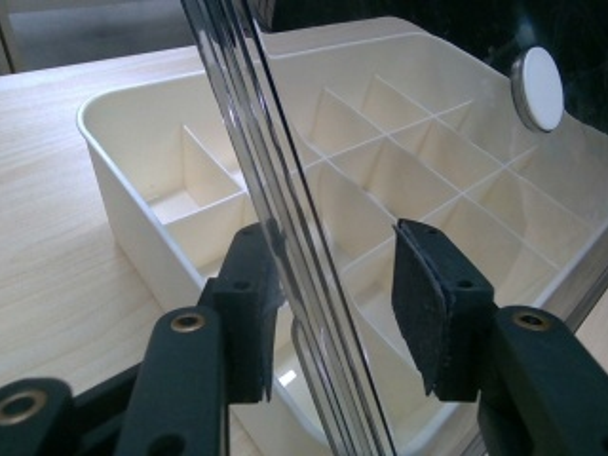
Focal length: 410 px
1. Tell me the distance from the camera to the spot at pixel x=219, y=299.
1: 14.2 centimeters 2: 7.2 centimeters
2: 7.2 centimeters
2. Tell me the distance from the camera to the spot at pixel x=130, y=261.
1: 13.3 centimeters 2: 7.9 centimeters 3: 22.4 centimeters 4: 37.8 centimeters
3: 22.4 centimeters
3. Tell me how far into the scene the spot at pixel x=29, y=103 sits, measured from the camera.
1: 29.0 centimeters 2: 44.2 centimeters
1: 29.0 centimeters
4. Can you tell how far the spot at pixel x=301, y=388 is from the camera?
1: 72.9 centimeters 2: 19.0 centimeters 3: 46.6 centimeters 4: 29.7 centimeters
2: 19.0 centimeters
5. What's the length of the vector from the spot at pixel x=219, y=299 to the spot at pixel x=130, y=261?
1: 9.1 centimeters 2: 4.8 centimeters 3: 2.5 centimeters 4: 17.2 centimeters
4: 17.2 centimeters
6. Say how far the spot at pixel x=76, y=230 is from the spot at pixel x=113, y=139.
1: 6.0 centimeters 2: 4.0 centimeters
1: 6.0 centimeters
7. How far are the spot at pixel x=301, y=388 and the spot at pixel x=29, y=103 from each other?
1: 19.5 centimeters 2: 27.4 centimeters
2: 27.4 centimeters
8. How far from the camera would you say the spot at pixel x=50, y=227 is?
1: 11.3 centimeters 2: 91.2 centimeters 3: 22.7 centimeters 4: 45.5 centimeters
3: 22.7 centimeters
